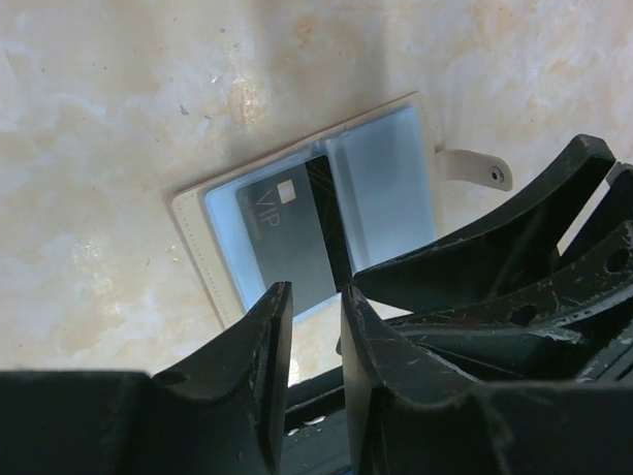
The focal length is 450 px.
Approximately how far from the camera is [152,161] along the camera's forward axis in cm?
20.5

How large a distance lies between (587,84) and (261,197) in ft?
0.892

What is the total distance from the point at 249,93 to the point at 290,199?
0.187 ft

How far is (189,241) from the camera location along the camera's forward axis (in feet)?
0.739

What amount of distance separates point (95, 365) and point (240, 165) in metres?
0.124

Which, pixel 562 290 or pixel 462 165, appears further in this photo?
pixel 462 165

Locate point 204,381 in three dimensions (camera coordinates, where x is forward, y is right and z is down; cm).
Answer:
(7.1, -1.8, 2.3)

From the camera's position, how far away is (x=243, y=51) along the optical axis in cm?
21.0

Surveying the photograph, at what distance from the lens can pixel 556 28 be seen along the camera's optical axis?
0.987 feet

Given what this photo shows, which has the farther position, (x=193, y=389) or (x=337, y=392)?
(x=337, y=392)

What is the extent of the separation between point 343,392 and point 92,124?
0.234 m

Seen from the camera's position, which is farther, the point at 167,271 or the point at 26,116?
the point at 167,271

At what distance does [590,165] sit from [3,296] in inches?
9.71

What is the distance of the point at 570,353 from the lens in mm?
151

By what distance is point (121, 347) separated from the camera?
0.225 meters

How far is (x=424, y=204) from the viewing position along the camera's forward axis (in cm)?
28.3

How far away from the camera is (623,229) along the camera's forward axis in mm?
132

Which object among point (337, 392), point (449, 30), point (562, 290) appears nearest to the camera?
point (562, 290)

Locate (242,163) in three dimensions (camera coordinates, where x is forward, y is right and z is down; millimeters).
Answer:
(226, -38, -37)

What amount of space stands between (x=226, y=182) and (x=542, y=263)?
0.150 meters

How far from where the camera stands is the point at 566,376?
15.1 centimetres

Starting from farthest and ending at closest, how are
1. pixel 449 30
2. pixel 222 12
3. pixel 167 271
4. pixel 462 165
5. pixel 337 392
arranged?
pixel 337 392 → pixel 462 165 → pixel 449 30 → pixel 167 271 → pixel 222 12

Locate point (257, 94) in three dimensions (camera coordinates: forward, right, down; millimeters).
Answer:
(219, -29, -70)
